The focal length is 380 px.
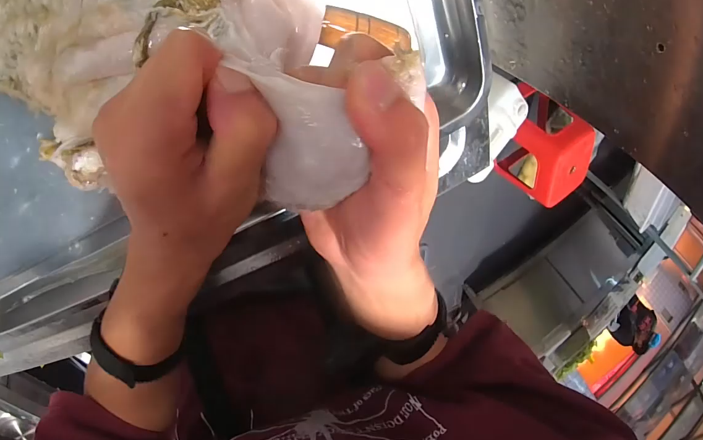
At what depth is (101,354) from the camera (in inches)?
8.01

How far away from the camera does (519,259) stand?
8.237 feet

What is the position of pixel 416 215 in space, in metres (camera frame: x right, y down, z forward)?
(0.026, -0.001, 0.151)

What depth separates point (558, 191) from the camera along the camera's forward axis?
4.548ft

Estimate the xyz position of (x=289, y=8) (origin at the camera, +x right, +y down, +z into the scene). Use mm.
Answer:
(-34, -131, 209)

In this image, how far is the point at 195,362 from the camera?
1.219 ft

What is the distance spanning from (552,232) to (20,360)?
288.1 centimetres

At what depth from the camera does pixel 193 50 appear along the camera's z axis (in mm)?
106

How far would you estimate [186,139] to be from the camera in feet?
0.380

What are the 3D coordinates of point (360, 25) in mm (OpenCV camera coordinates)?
(11, -137, 249)

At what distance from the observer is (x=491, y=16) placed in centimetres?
30.5

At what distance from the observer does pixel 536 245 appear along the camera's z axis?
2487mm

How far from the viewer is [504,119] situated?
110.5cm

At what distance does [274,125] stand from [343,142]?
25 mm
